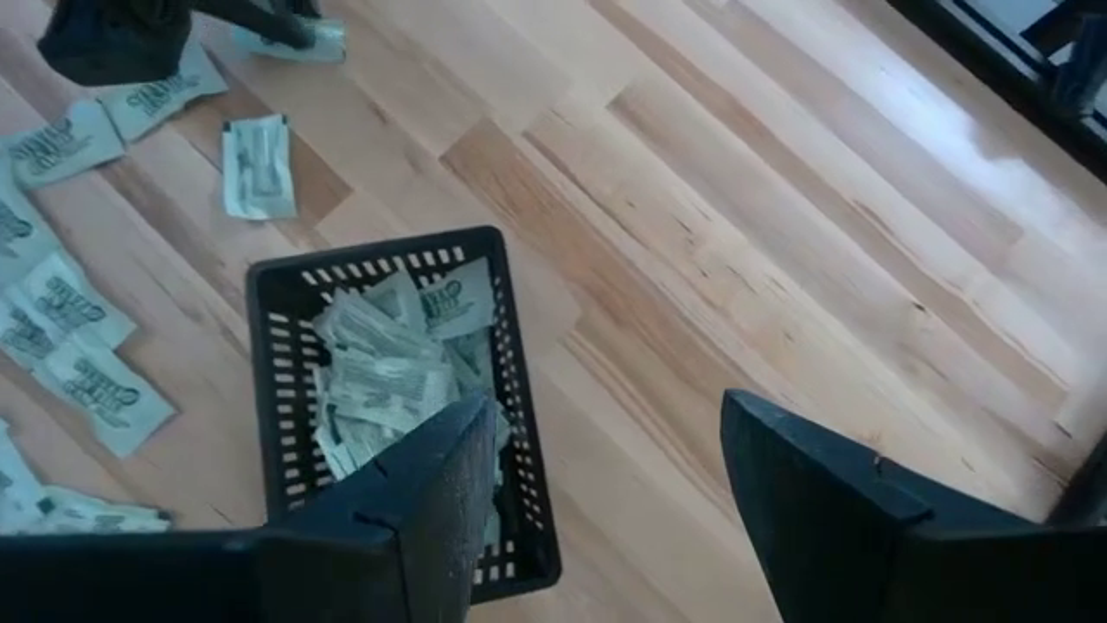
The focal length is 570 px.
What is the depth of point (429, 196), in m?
0.310
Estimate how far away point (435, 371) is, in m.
0.256
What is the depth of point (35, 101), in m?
0.302
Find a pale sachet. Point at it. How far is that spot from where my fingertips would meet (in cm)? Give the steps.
Where the fingertips would meet: at (618, 408), depth: about 10.9 cm
Pale sachet: at (59, 149), depth: about 29.7 cm
Ahead = object depth - fingertip depth = 29.7 - 10.9 = 18.8 cm
Right of the fingertips: about -27.9 cm
Down from the fingertips: about -10.5 cm
Straight-line distance = sqrt(ahead^2 + right^2 + down^2) = sqrt(18.8^2 + (-27.9)^2 + (-10.5)^2) = 35.2 cm
